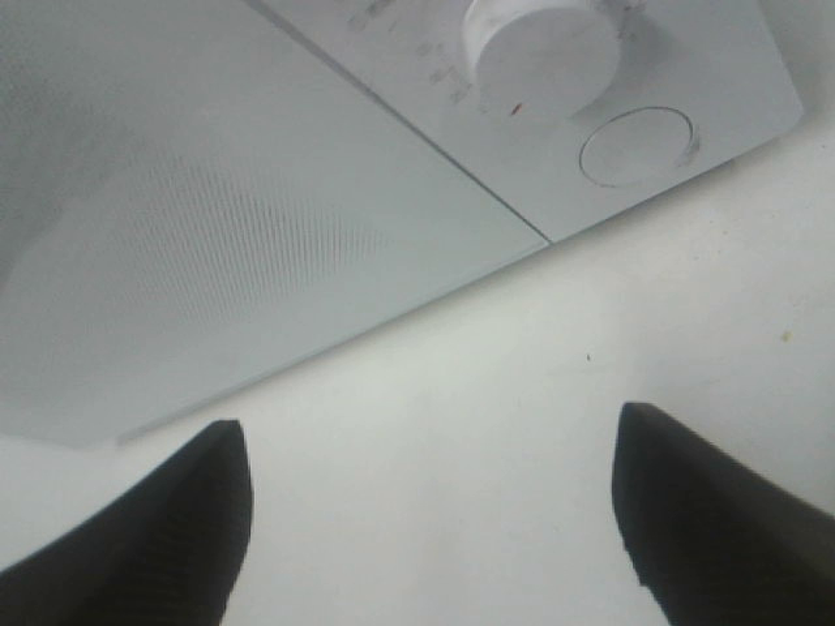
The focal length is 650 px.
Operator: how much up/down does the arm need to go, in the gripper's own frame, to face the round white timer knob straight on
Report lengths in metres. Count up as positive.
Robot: 0.068
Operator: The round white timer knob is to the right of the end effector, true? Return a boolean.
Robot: True
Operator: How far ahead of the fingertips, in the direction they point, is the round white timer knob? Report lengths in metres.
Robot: 0.063
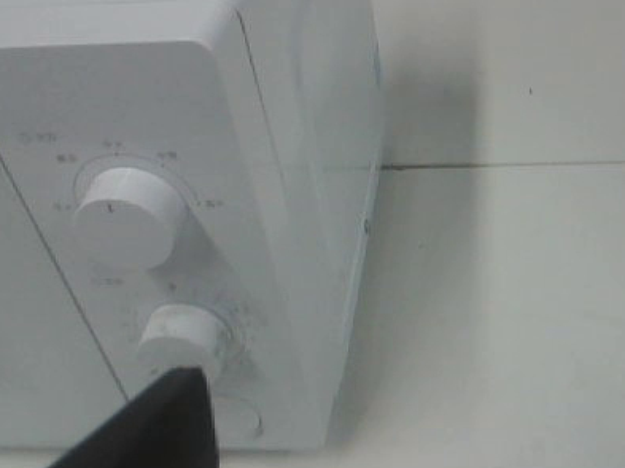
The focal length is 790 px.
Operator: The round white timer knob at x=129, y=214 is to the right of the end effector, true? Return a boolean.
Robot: False
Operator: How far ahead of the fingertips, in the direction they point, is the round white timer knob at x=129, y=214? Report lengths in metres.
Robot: 0.170
